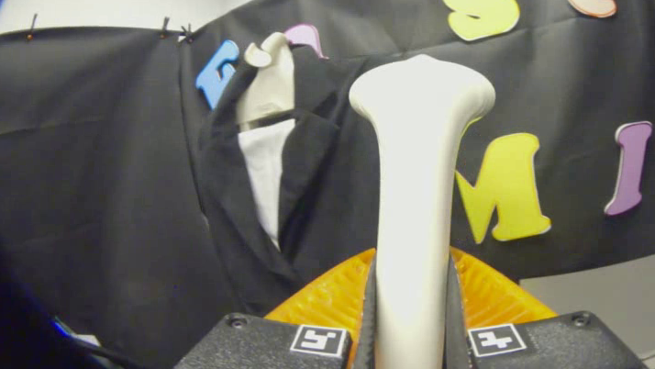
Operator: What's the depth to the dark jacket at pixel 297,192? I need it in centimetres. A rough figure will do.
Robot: 36 cm
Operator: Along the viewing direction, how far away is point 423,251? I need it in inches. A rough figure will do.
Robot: 4 in
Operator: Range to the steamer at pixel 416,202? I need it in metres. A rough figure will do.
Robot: 0.12 m
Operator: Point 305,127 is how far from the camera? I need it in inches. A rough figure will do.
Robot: 13 in
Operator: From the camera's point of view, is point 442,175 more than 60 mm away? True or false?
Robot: true
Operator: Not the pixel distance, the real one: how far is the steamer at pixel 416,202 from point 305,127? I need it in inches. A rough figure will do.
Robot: 10 in
